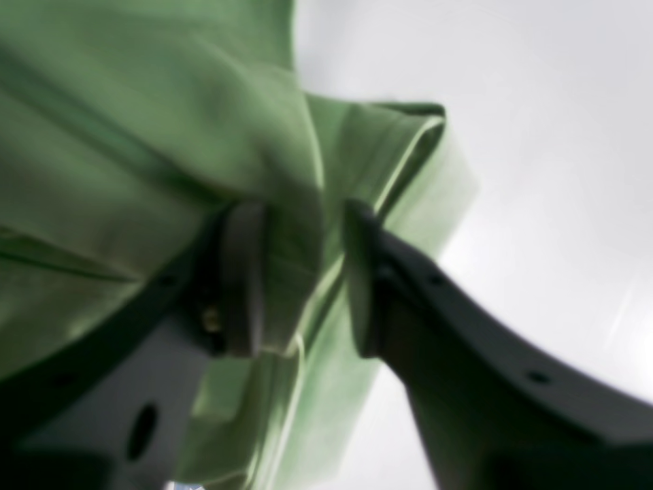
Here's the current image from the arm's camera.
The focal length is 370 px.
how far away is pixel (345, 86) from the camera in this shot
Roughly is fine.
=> The depth is 0.16 m.
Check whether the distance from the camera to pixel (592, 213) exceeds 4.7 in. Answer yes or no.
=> Yes.
